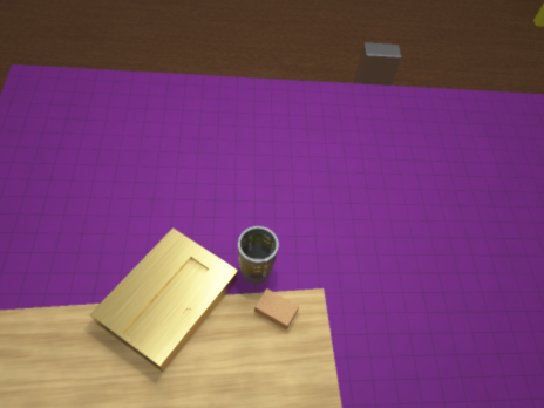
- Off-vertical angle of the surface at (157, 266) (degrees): 90
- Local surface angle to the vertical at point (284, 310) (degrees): 90
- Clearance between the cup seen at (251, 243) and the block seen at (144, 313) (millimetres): 6
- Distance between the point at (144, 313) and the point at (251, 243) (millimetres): 196
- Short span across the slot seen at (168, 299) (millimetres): 38
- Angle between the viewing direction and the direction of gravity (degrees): 33
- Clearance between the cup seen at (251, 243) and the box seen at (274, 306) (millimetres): 18
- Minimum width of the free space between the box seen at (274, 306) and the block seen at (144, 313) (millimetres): 53
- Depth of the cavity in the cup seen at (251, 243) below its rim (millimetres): 92
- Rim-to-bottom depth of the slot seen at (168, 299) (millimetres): 8
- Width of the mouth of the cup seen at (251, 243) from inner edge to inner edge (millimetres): 55
